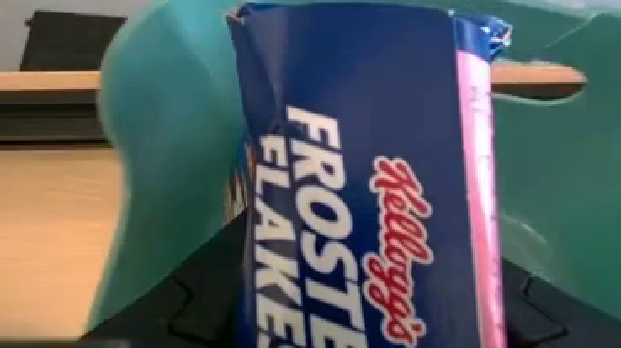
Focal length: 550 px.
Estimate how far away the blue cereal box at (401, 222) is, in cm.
6.5
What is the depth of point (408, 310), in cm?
6.1
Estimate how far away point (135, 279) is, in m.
0.15
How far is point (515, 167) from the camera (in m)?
0.18
